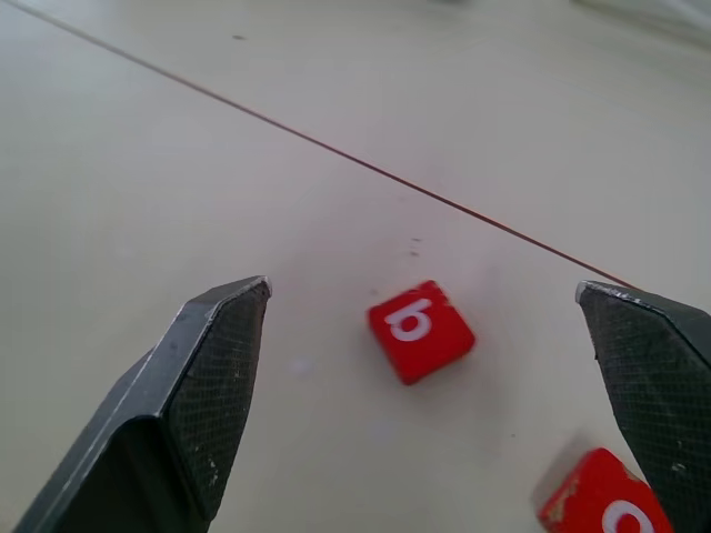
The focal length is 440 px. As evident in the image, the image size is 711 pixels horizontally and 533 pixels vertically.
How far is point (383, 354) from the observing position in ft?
0.502

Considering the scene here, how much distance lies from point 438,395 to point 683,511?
83 millimetres

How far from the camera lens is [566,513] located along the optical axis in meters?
0.129

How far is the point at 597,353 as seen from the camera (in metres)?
0.093

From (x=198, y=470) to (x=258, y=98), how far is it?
0.204 metres

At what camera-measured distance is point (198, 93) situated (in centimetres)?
22.9

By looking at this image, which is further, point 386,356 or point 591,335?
point 386,356

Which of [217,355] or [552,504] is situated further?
[552,504]

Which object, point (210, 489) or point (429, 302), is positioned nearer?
point (210, 489)

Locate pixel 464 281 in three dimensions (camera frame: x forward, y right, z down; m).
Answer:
(0.171, 0.044, 0.006)

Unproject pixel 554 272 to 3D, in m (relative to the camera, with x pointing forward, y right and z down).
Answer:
(0.174, 0.081, 0.003)

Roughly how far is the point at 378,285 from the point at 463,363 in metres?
0.042

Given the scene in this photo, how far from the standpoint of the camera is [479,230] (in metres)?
0.186

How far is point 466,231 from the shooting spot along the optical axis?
0.609 ft

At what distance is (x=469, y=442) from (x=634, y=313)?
0.077 m

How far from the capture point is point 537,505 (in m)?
0.130

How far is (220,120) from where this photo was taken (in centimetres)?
21.9

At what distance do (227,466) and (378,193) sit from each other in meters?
0.143

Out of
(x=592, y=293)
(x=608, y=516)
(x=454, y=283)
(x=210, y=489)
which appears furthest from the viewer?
(x=454, y=283)

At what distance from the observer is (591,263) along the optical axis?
6.99 inches

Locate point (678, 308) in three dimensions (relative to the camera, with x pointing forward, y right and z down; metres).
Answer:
(0.076, 0.057, 0.007)

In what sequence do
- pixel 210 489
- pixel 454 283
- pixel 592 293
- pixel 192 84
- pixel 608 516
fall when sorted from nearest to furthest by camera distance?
pixel 210 489
pixel 592 293
pixel 608 516
pixel 454 283
pixel 192 84
